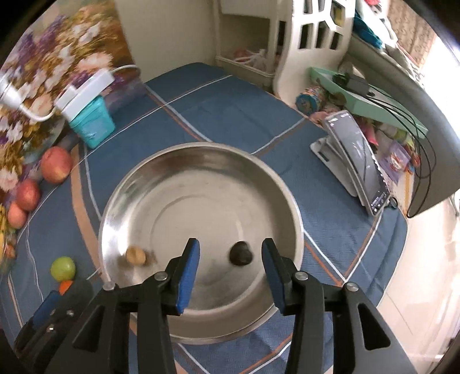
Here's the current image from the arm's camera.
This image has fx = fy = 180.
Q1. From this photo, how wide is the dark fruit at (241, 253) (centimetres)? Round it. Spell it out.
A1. three centimetres

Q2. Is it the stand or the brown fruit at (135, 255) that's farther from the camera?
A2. the stand

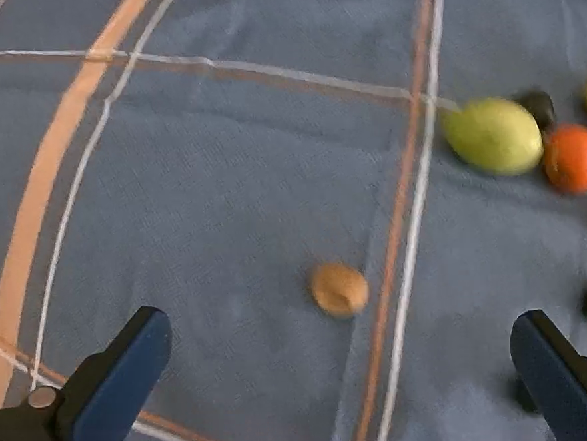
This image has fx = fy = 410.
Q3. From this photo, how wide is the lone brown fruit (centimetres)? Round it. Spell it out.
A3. three centimetres

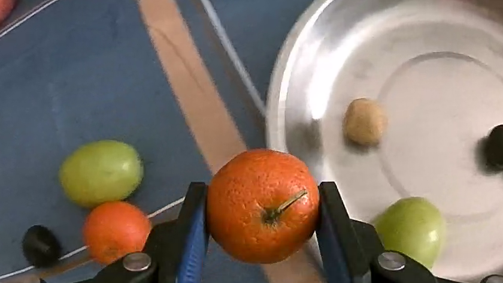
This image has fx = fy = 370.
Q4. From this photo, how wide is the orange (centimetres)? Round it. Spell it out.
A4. three centimetres

